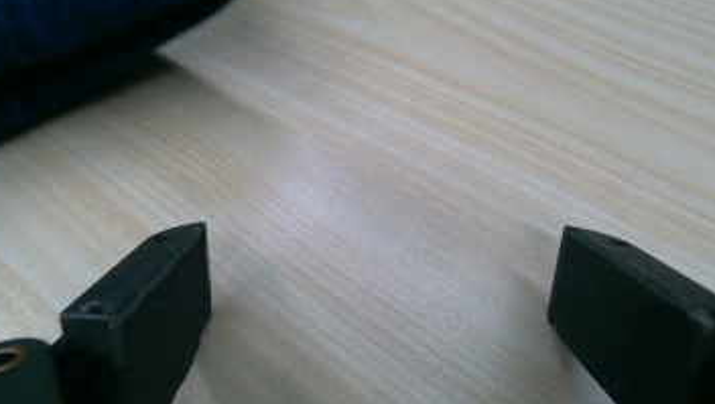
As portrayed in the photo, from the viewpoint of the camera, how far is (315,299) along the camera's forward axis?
10.7 centimetres

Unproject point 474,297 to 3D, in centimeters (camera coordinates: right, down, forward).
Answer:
(2.8, 2.3, 10.9)

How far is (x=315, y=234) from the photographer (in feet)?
0.38

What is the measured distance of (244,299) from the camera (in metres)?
0.11

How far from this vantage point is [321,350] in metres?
0.10

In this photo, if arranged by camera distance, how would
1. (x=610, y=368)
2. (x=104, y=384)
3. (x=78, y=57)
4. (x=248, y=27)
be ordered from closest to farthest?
(x=104, y=384)
(x=610, y=368)
(x=78, y=57)
(x=248, y=27)

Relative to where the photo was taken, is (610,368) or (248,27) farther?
(248,27)

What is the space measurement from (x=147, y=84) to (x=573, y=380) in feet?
0.47

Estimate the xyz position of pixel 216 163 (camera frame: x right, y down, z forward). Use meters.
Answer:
(-0.040, -0.011, 0.124)

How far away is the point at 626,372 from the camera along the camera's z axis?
7.1cm

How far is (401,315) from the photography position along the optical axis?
0.11m

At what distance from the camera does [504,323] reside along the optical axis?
0.348 feet

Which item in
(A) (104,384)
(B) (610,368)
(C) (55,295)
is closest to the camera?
(A) (104,384)

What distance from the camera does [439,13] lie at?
161 millimetres

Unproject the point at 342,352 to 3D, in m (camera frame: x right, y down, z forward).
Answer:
(-0.004, 0.035, 0.101)

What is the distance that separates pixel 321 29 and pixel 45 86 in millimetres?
89

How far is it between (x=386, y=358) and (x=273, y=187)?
2.13 inches

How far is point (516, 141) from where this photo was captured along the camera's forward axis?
5.25 inches

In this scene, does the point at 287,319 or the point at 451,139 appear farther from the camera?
the point at 451,139

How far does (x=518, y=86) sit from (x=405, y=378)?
0.322ft

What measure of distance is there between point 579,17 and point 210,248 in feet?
0.49

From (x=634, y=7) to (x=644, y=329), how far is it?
0.14 meters

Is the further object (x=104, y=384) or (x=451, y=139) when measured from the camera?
(x=451, y=139)
